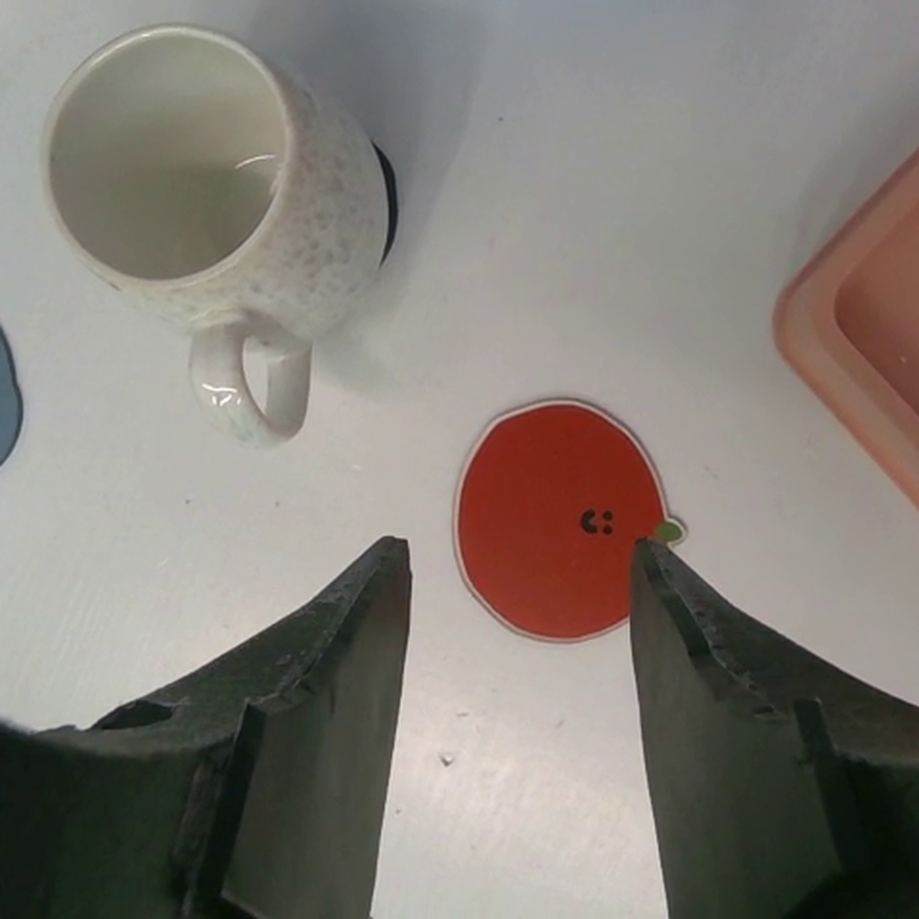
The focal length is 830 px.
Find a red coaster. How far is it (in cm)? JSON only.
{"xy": [560, 502], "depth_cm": 30.6}
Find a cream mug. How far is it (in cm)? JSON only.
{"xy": [215, 171], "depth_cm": 30.3}
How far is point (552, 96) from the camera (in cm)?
30.7
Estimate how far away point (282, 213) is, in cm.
23.1
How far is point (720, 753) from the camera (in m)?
0.08
